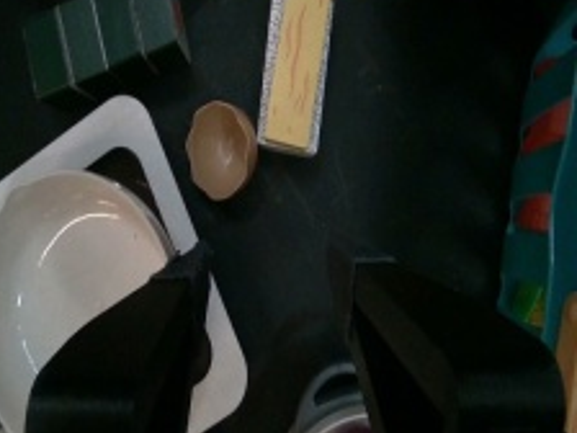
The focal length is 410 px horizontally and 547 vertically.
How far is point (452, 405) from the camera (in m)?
0.08
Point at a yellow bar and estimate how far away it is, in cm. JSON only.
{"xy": [297, 60], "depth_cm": 23.2}
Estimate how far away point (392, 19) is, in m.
0.26
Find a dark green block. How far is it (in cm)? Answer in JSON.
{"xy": [104, 29], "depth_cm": 23.3}
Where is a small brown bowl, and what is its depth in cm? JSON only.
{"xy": [222, 145], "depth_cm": 24.6}
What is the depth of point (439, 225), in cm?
25.7
